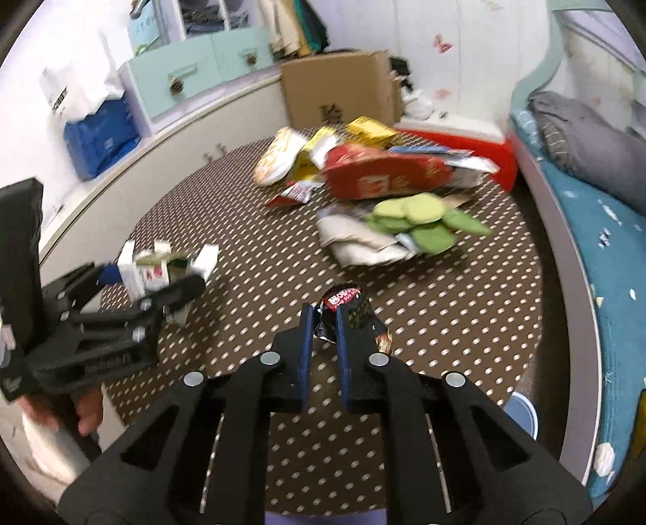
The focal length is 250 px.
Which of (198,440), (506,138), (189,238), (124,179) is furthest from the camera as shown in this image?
(506,138)

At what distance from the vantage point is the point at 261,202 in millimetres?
307

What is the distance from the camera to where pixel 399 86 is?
1127 mm

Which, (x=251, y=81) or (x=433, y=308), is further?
(x=251, y=81)

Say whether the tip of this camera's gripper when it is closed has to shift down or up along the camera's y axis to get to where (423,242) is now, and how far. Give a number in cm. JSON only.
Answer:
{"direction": "up", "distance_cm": 4.2}

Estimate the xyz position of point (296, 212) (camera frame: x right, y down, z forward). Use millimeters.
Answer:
(-31, -42, 280)

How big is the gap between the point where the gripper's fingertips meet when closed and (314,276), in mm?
86

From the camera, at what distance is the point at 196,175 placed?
419mm

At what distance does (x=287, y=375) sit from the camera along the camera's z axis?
0.075 m

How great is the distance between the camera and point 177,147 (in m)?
0.607

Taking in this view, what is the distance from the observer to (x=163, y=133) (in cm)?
55.8

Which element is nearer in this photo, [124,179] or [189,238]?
[189,238]

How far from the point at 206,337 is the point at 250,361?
0.138 metres

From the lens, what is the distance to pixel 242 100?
79.2 centimetres

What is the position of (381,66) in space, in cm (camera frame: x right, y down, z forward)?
(24.6, -78.9, 83.9)

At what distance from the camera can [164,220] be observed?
0.330 metres

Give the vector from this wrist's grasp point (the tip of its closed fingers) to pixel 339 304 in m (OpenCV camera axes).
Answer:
(0.006, -0.010, -0.013)

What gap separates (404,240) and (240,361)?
0.500 ft

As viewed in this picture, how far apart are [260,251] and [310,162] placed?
5.87 inches

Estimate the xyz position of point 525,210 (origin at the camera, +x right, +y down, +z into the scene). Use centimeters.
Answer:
(121.9, -23.7, 113.8)

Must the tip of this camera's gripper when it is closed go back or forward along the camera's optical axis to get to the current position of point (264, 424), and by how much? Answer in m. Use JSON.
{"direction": "back", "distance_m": 0.072}

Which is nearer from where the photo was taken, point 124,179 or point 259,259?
point 259,259

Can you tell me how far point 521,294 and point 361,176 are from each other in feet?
0.584

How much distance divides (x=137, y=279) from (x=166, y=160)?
610mm

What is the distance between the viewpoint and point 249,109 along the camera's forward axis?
0.840 meters

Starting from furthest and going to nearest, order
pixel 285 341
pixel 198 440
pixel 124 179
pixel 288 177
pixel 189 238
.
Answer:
pixel 124 179
pixel 288 177
pixel 189 238
pixel 285 341
pixel 198 440

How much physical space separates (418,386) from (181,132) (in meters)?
0.814
